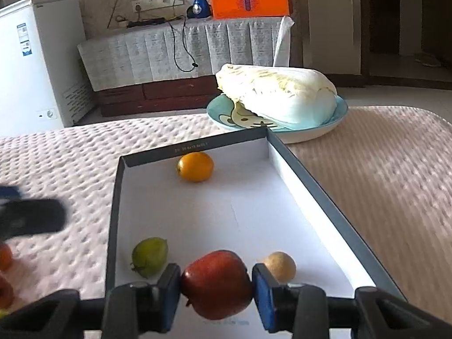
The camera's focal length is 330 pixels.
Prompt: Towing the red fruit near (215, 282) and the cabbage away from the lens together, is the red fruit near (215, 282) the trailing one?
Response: yes

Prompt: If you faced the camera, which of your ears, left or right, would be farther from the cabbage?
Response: right

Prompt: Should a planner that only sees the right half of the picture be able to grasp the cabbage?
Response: yes

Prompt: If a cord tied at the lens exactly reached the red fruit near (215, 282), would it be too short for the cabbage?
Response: yes

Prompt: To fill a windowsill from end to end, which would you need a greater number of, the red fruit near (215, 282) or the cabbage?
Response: the red fruit

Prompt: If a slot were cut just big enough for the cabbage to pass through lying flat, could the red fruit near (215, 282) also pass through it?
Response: yes

